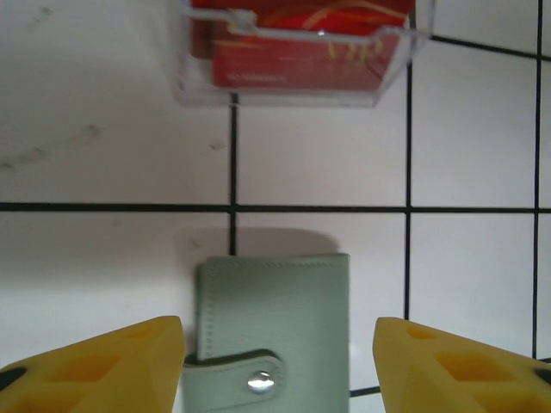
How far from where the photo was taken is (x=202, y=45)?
0.452 feet

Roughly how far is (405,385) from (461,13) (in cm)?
21.7

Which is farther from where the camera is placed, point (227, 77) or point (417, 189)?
point (417, 189)

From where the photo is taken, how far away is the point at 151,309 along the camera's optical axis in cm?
15.3

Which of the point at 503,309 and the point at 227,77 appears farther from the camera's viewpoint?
the point at 503,309

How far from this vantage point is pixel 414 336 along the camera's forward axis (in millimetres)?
78

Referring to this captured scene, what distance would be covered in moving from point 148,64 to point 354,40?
0.091 meters

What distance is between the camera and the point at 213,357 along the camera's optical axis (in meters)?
0.154

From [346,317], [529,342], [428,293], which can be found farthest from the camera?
[529,342]

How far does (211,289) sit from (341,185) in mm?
84

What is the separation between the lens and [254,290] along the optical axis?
160 millimetres

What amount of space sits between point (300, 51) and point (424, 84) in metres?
0.088

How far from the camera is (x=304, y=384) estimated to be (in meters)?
0.169

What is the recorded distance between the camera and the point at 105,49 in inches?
5.76

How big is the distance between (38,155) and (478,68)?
0.239m

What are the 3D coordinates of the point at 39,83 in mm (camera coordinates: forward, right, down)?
(139, -97, -52)

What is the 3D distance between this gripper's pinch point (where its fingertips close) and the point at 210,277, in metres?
0.067

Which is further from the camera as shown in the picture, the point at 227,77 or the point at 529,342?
the point at 529,342

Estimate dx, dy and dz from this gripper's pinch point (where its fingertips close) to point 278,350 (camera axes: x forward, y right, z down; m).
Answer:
(0.070, 0.001, 0.034)

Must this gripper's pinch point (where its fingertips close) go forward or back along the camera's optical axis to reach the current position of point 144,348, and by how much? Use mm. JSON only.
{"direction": "back", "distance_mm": 21}

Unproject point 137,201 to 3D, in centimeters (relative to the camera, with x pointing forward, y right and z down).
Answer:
(15.1, -6.1, -0.3)

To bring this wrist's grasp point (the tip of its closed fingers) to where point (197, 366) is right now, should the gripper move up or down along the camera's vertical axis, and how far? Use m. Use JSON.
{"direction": "down", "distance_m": 0.036}

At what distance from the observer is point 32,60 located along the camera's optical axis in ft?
0.455

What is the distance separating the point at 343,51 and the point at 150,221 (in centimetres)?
11.5

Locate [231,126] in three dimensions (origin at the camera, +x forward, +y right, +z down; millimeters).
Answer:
(162, -20, -39)

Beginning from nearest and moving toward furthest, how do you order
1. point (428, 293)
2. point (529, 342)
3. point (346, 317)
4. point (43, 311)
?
point (43, 311) → point (346, 317) → point (428, 293) → point (529, 342)

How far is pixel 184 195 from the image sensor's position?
157 millimetres
